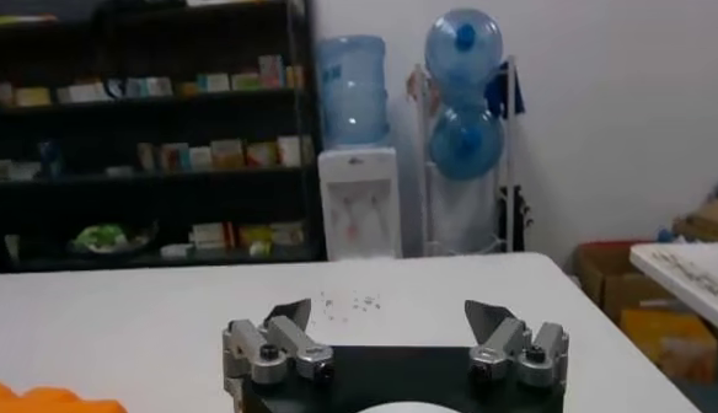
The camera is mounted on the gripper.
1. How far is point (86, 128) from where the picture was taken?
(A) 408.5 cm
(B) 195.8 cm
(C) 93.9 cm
B
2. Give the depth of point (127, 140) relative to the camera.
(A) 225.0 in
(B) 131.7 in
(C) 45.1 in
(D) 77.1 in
D
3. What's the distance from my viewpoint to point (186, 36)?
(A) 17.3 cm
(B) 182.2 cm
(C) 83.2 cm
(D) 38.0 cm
B
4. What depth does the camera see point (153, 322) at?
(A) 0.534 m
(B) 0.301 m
A
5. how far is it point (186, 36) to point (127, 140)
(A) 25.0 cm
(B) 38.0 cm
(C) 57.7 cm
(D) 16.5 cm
C
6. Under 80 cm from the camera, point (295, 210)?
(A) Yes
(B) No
B
